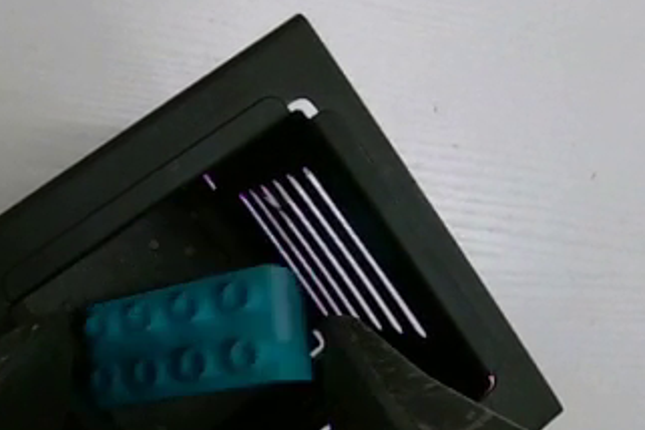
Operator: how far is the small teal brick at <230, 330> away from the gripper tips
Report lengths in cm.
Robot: The fingertips are 1.0 centimeters from the small teal brick at <230, 330>.
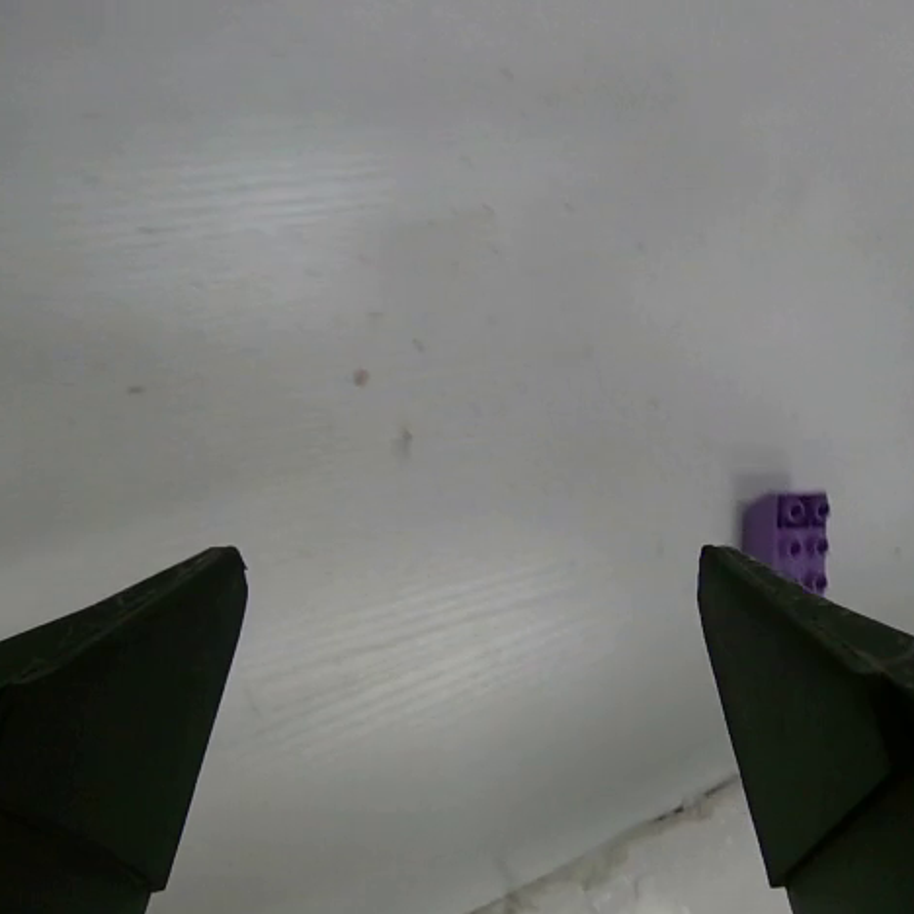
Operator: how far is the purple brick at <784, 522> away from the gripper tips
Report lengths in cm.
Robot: The fingertips are 21.5 centimeters from the purple brick at <784, 522>.
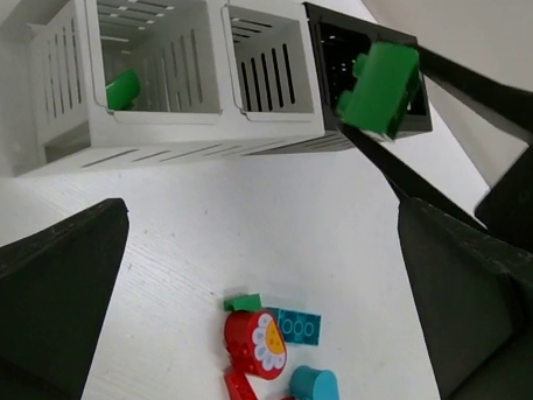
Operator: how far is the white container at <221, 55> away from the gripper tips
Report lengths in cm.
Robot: The fingertips are 16.7 centimeters from the white container at <221, 55>.
